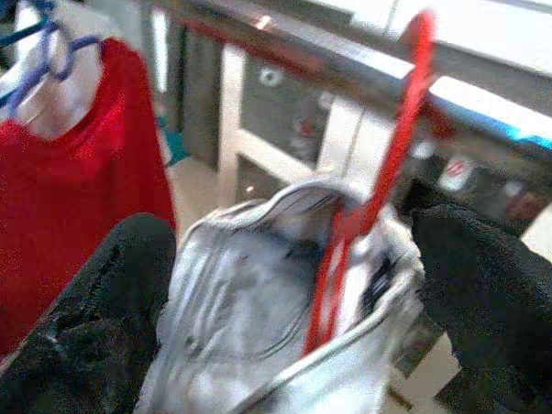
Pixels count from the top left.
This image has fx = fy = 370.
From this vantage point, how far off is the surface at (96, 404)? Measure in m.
0.062 metres
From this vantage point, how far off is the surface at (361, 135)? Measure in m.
0.655 metres
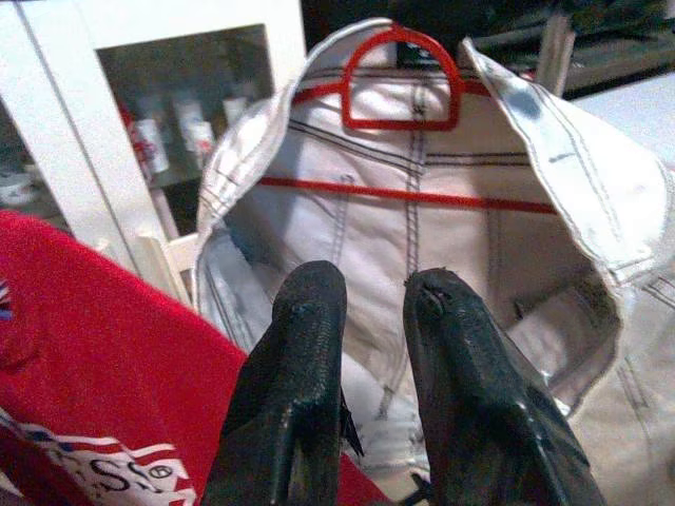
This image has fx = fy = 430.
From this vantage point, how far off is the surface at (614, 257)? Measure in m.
0.193 metres
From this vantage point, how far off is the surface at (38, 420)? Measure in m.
0.226 metres
